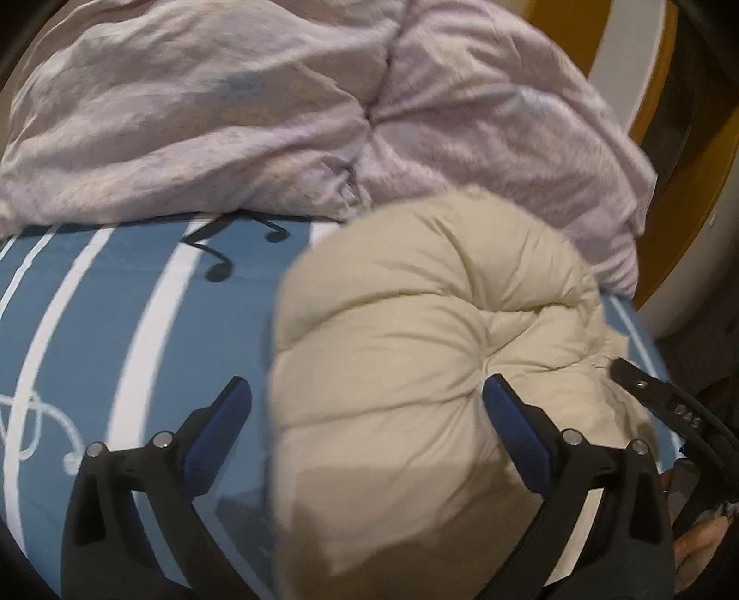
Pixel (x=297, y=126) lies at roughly 9.1 in from the camera.
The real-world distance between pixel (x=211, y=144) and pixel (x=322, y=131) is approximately 4.4 in.
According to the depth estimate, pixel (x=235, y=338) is 7.2 in from the camera.
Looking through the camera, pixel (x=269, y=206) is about 10.4 in away.
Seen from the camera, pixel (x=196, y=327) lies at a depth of 7.0 in.
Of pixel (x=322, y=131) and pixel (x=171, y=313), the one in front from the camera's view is pixel (x=171, y=313).
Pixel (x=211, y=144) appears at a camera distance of 8.4 in.
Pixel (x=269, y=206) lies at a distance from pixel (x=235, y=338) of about 5.8 in.
